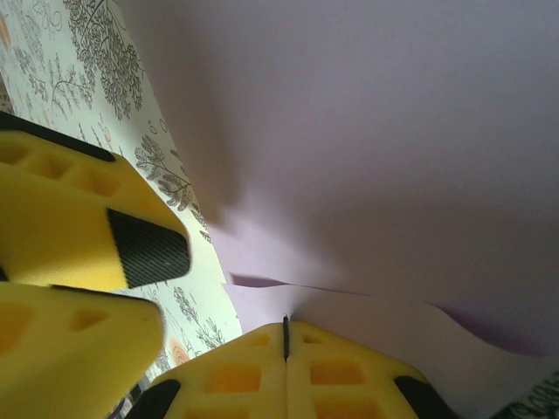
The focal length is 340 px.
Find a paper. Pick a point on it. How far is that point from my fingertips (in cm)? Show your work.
Where the fingertips would meet: at (286, 339), depth ≈ 9.3 cm
Paper: at (474, 374), depth ≈ 5.6 cm
Ahead = object depth − fingertip depth = 5.6 − 9.3 = -3.7 cm
Right of the fingertips ≈ 3.1 cm
Down from the fingertips ≈ -0.8 cm
Total distance = √(ahead² + right² + down²) = √((-3.7)² + 3.1² + (-0.8)²) = 4.9 cm
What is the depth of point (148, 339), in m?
0.069
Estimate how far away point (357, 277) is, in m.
0.070
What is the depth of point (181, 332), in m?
0.180
